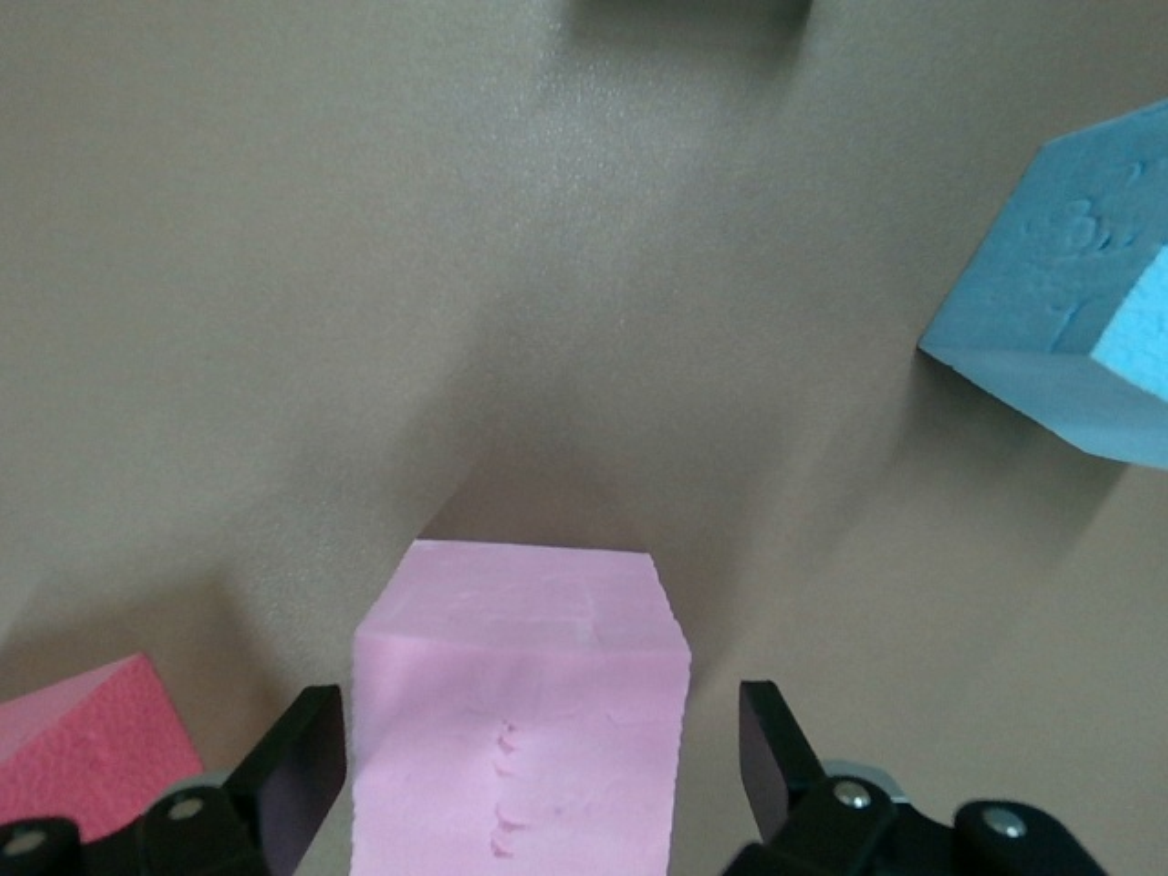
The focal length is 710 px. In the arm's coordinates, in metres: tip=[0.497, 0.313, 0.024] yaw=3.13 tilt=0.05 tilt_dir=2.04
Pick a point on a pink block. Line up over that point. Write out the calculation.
Pink block: at (519, 721)
Spot straight below the gripper: (541, 697)
Offset right in the image ≈ -0.003 m
Offset up in the image ≈ 0.013 m, ignoring height (the point only appears below the landing spot because of the viewpoint)
Image right, in the arm's axes = (cos(yaw), sin(yaw)) = (cos(3.13), sin(3.13)) = (-1.000, 0.012)
Image up, in the arm's axes = (-sin(yaw), cos(yaw)) = (-0.012, -1.000)
Move = offset right · image right + offset up · image up = -0.003 · (-1.000, 0.012) + 0.013 · (-0.012, -1.000) = (0.003, -0.013) m
Goal = tip + move = (0.497, 0.313) + (0.003, -0.013) = (0.500, 0.300) m
Length of the move = √(0.003² + (-0.013)²) = 0.013 m
Lined up to begin with (within 0.02 m)? 0.013 < 0.02, so yes
